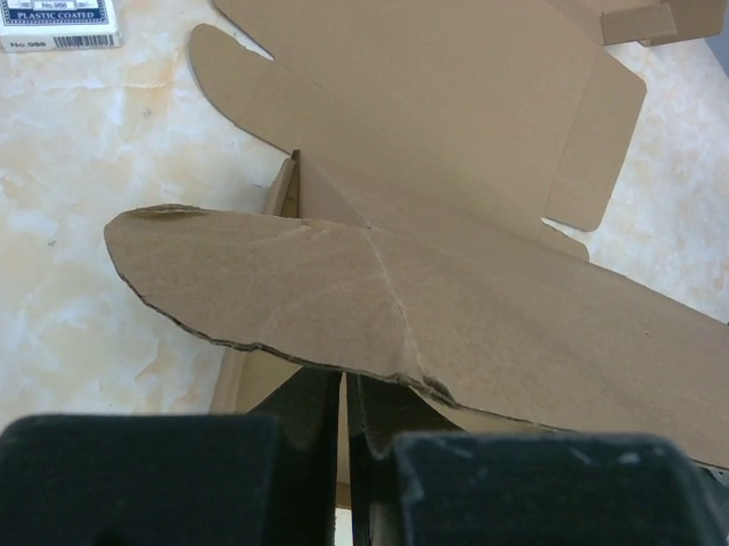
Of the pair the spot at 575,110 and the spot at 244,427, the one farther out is the spot at 575,110.
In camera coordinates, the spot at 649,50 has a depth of 515 mm.
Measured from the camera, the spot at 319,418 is 81 mm away.
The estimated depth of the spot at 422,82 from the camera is 392 mm.
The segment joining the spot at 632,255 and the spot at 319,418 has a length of 459 mm.
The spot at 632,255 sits 461 mm from the camera.
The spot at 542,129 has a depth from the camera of 432 mm.
